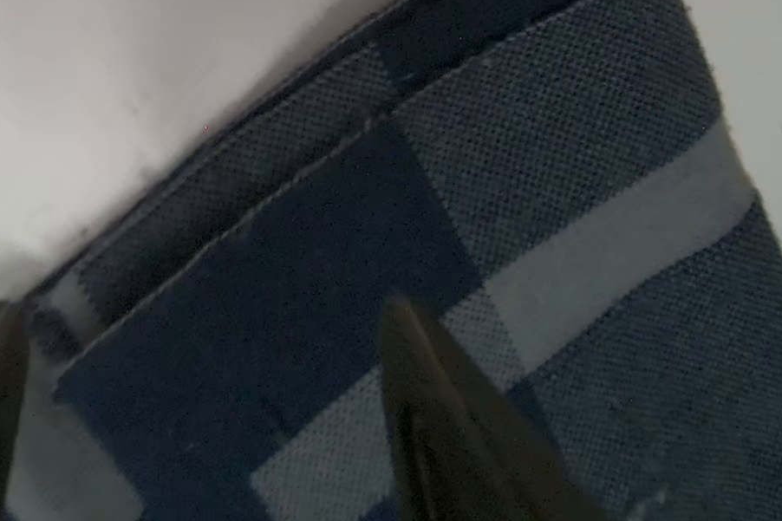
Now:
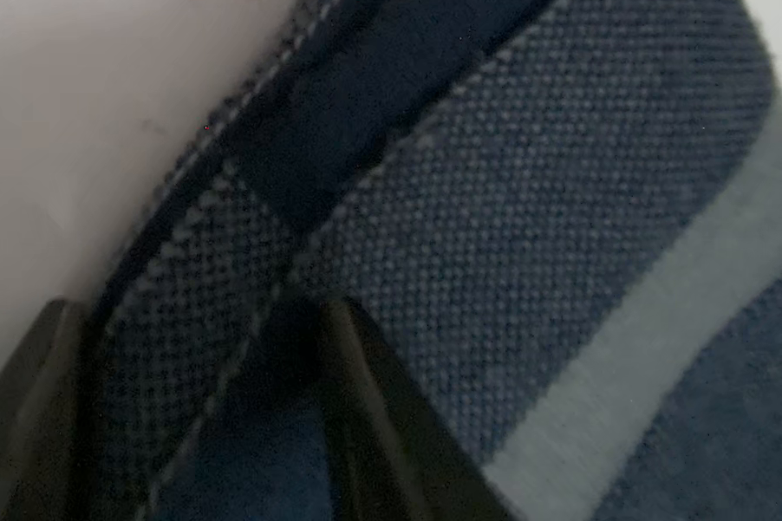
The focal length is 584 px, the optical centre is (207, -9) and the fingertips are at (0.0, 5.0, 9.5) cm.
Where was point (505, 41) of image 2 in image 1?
[543, 17]
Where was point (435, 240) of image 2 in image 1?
[481, 126]
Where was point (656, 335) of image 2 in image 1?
[613, 248]
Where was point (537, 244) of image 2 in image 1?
[543, 151]
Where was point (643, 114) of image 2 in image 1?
[621, 89]
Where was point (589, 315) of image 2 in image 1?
[568, 208]
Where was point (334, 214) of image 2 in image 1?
[426, 88]
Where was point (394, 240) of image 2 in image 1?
[458, 117]
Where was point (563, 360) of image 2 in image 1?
[547, 232]
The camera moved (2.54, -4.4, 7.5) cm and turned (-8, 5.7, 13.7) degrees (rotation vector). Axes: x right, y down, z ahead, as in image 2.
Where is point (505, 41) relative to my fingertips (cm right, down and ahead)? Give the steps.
Same point in image 1: (543, 17)
Lens distortion: small
Without the rotation = (543, 17) rotated by (8, -5.7, -13.7) degrees = (461, -134)
Parallax in y = -134 - 41 = -175 px
Pixels from centre = -134 - (-9) = -125 px
Depth = (focal length * move down - pixels from centre * move ahead) / parallax = (584 * (-4.4) - (-125) * 7.5) / (-175) = (-2569.6 - (-937.5)) / (-175) = -1632.1 / (-175) = 9.3 cm
Right of the camera = (x - centre x) * depth / focal length = (505 - 207) * 9.3 / 584 = 4.7 cm
Down from the camera = (y - centre y) * depth / focal length = (41 - (-9)) * 9.3 / 584 = 0.8 cm
From the fingertips = (right, down, depth) - fingertips = (4.7, 0.8, 9.3) - (0.0, 5.0, 9.5) = (4.7, -4.2, -0.2) cm
Is that point where the fingertips would close? no
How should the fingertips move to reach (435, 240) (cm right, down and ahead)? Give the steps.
Same point in image 1: (481, 126)
Lens distortion: small
Without the rotation = (481, 126) rotated by (8, -5.7, -13.7) degrees = (423, -19)
Parallax in y = -19 - 240 = -259 px
Pixels from centre = -19 - (-9) = -10 px
Depth = (focal length * move down - pixels from centre * move ahead) / parallax = (584 * (-4.4) - (-10) * 7.5) / (-259) = (-2569.6 - (-75)) / (-259) = -2494.6 / (-259) = 9.6 cm
Right of the camera ≈ 3.8 cm
Down from the camera ≈ 3.9 cm
From the fingertips = (right, down, depth) - fingertips = (3.8, 3.9, 9.6) - (0.0, 5.0, 9.5) = (3.8, -1.1, 0.1) cm
Is that point where the fingertips would close? maybe
